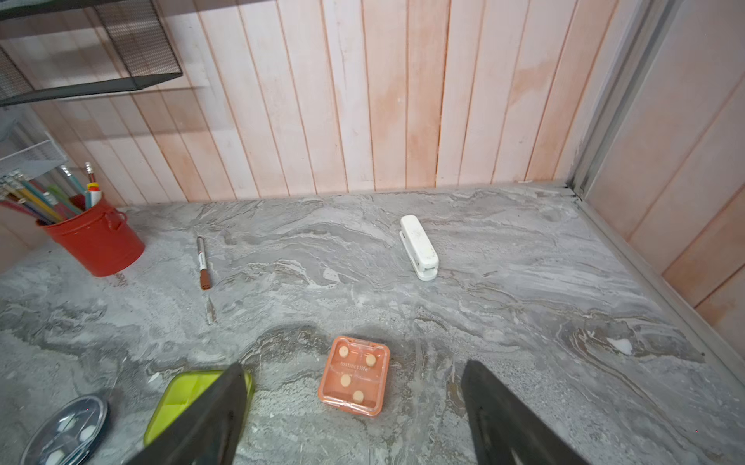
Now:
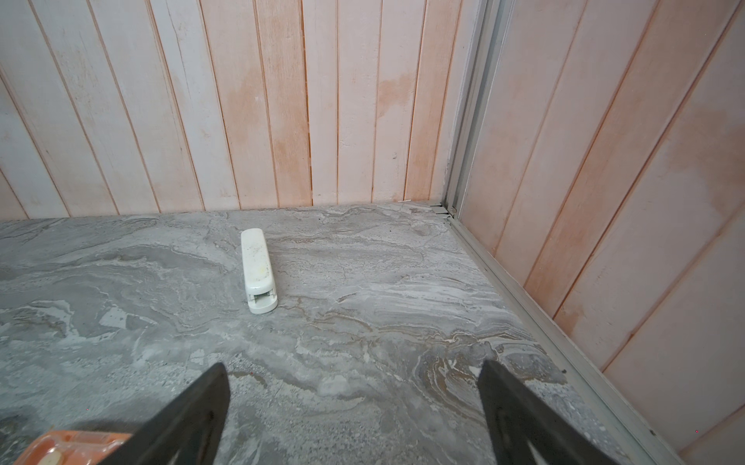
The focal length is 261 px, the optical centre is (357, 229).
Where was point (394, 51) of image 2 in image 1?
[537, 41]
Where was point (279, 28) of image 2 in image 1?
[428, 37]
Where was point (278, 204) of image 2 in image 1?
[406, 186]
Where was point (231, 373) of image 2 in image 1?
[419, 318]
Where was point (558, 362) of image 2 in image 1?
[697, 346]
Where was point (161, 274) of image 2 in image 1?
[345, 246]
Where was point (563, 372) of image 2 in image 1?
[702, 354]
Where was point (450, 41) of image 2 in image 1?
[605, 20]
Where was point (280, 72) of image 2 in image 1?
[423, 76]
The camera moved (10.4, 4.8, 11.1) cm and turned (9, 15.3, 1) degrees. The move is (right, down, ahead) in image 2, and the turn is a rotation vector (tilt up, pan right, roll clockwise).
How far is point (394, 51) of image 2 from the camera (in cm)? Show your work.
Match in image 1: (537, 41)
Lens distortion: small, but non-square pixels can throw off triangulation
Depth: about 41.4 cm
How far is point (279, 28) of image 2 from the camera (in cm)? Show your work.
Match in image 1: (428, 37)
Lens distortion: small, but non-square pixels can throw off triangulation
Depth: about 38.5 cm
